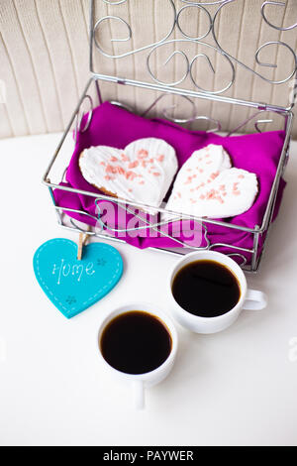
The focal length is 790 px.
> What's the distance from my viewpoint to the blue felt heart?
I'd say 79.4 cm.
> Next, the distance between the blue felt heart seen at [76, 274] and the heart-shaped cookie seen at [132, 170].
Around 13.9 cm.
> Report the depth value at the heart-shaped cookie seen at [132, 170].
The depth is 85.9 cm.
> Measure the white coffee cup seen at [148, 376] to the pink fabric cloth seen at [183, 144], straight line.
Roughly 30.1 cm.
